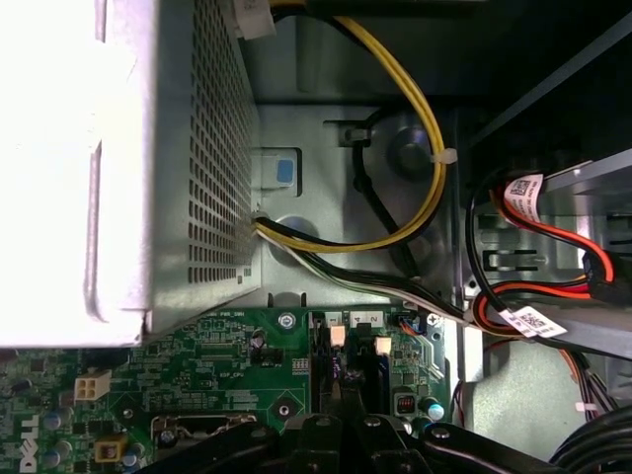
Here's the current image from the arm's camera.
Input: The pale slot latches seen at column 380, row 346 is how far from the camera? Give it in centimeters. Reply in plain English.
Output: In this image, the depth of the pale slot latches seen at column 380, row 346 is roughly 17.6 centimeters.
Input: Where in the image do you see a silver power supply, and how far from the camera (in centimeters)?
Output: column 100, row 168, 5.4 centimeters
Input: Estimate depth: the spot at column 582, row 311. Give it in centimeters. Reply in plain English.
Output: Seen from the camera, the spot at column 582, row 311 lies at a depth of 12.4 centimeters.
